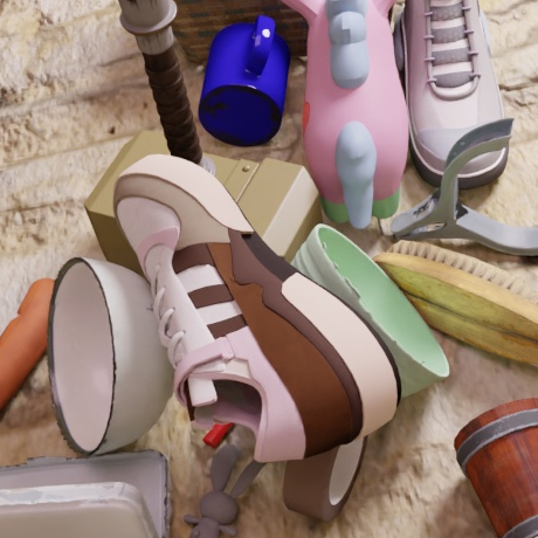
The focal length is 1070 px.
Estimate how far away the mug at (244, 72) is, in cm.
101.0
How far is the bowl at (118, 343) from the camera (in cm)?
84.4
